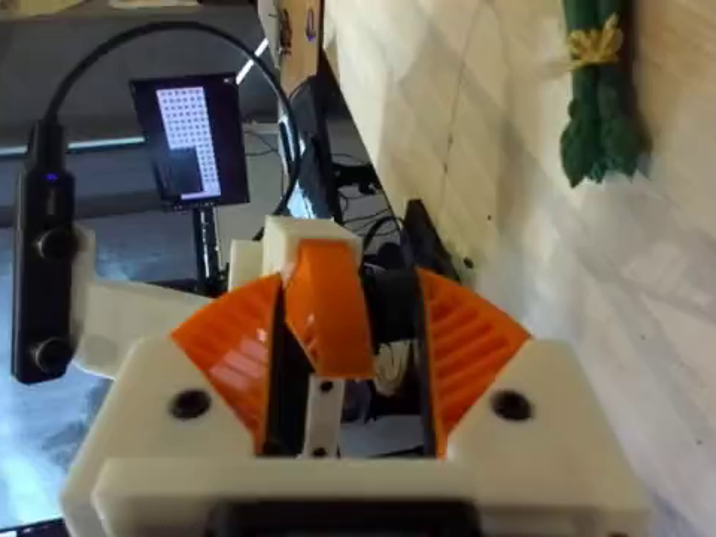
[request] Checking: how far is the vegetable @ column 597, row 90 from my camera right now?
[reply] approximately 0.249 metres
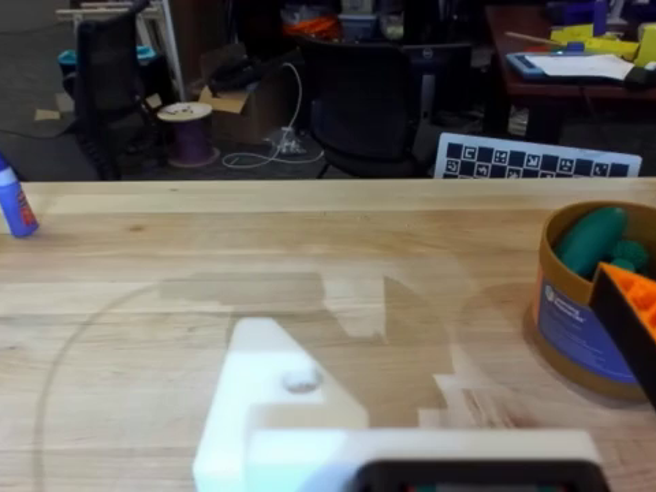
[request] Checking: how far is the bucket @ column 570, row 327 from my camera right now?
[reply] approximately 0.334 metres
